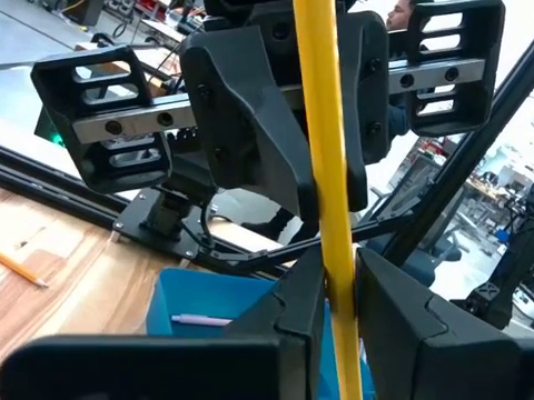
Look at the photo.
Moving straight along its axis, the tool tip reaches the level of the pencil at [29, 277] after 25.1 cm.
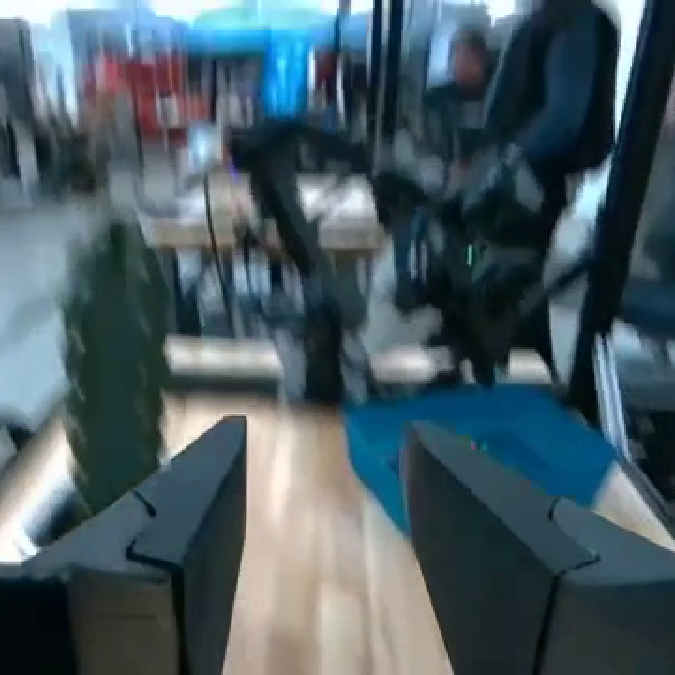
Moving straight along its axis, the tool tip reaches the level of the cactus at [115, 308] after 23.4 cm.
